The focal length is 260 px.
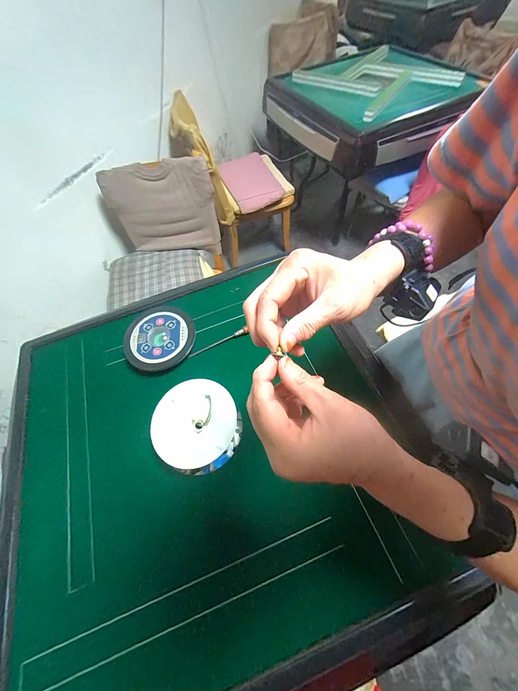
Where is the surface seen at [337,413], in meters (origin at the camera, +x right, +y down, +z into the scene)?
(0.059, 0.051, 0.197)

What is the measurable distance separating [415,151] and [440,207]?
4.129ft

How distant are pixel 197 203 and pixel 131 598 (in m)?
1.22

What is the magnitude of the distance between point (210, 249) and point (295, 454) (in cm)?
120.1

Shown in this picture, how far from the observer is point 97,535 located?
538 mm

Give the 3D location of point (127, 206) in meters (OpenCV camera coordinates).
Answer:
(-0.548, -0.578, 1.089)

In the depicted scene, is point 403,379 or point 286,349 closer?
point 286,349

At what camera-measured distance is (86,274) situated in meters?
1.21

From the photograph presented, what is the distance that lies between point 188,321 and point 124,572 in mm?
556

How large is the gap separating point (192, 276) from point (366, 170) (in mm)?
1010

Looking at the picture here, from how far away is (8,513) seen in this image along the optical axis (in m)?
0.58

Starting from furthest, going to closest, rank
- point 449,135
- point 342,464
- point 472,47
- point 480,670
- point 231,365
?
point 472,47 > point 480,670 > point 231,365 > point 449,135 > point 342,464

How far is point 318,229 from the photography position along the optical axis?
2155 mm

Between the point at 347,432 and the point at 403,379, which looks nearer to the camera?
the point at 347,432

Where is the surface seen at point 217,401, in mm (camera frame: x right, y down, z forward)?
(-94, 127, 591)

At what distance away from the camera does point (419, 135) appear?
1155mm

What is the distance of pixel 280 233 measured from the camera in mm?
2031

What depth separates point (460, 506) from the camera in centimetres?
20.3

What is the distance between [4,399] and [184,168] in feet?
3.73

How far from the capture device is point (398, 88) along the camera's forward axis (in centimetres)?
125.0

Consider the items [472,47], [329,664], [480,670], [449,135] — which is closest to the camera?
[449,135]

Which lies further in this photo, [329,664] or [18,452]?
[18,452]

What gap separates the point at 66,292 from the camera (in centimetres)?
119.4
